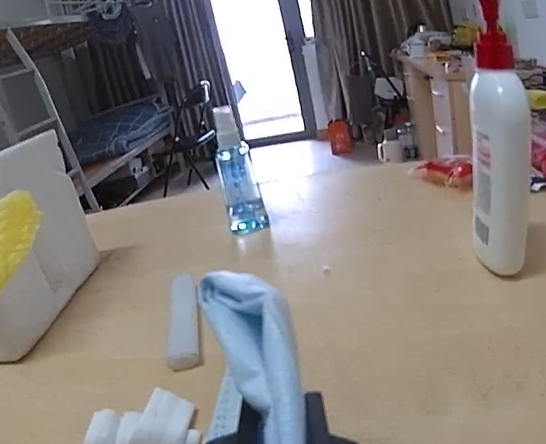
| depth order the white pump bottle seen at (501,167) vs the foam bar seen at (183,321) - farther | the foam bar |
| nearer of the light blue face mask seen at (267,349) and the spot at (478,414) | the light blue face mask seen at (267,349) |
| the spot at (268,297) camera range | 11.0 centimeters |
